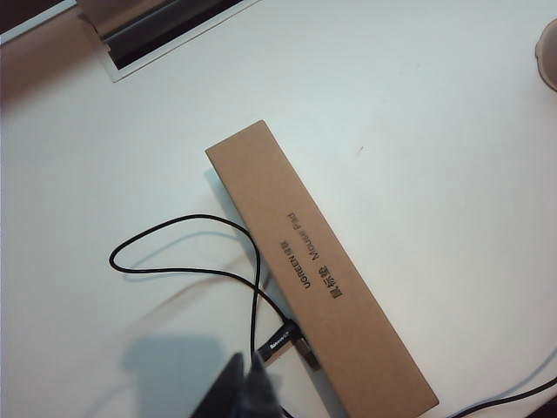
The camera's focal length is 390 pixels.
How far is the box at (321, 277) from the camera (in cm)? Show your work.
True size ≈ 6.5 cm
Endpoints: (285, 299), (350, 260)
Size in pixels = √((350 - 285)² + (299 - 260)²) = 76 px
Depth = focal length × true size / size in pixels = 390 × 6.5 / 76 = 33.4 cm
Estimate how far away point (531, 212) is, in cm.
40.5
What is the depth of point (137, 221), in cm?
44.3
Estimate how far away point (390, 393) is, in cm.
30.3
